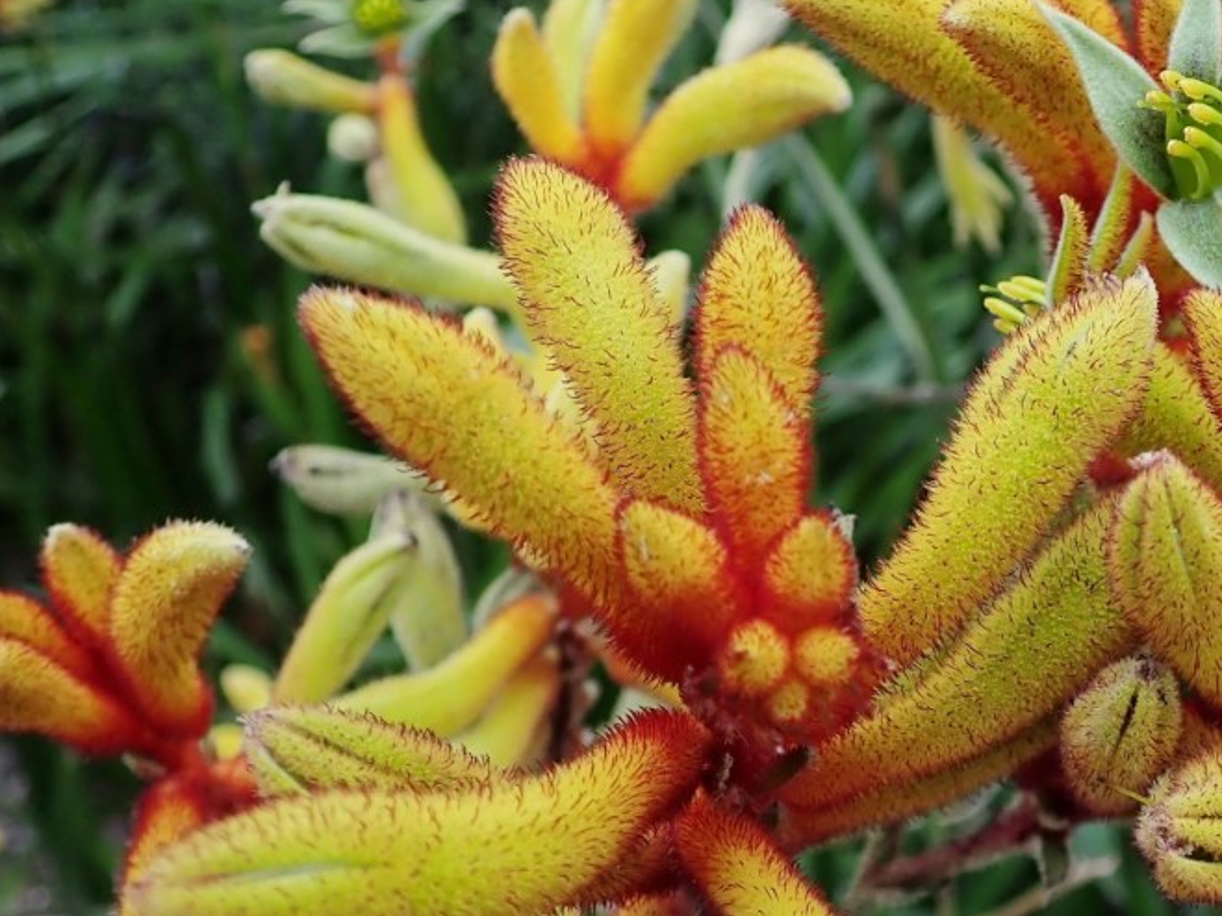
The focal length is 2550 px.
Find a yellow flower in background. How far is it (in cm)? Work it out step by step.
Position in the image: (623, 62)
Edge pixels: (490, 58), (844, 82)
Size in the image = sqrt((844 - 490)^2 + (82 - 58)^2) = 355 px
Physical size ≈ 4.3 cm
Depth = focal length * physical size / size in the image = 2550 * 4.3 / 355 = 30.9 cm
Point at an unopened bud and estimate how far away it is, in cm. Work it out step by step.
Position in the image: (379, 253)
Edge pixels: (253, 212), (516, 293)
Size in the image = sqrt((516 - 253)^2 + (293 - 212)^2) = 275 px
Physical size ≈ 3.2 cm
Depth = focal length * physical size / size in the image = 2550 * 3.2 / 275 = 29.7 cm
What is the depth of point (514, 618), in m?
0.289
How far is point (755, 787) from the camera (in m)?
0.234
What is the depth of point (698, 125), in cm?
30.7
